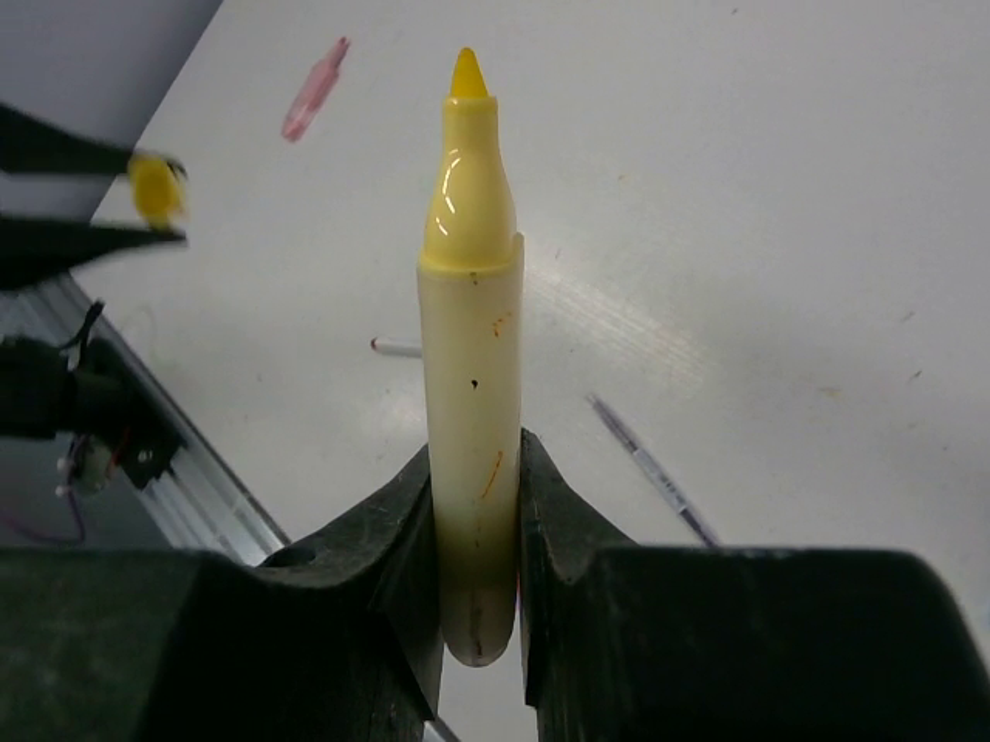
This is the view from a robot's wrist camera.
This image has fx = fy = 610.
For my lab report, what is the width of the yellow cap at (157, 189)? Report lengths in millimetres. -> 18 mm
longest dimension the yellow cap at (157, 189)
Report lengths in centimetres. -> 2.7 cm
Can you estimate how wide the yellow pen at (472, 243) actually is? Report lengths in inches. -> 0.5 in
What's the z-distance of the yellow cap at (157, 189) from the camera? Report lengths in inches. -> 9.2 in
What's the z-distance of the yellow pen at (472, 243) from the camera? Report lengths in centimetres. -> 7.8 cm
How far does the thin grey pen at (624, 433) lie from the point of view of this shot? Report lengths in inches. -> 16.5 in
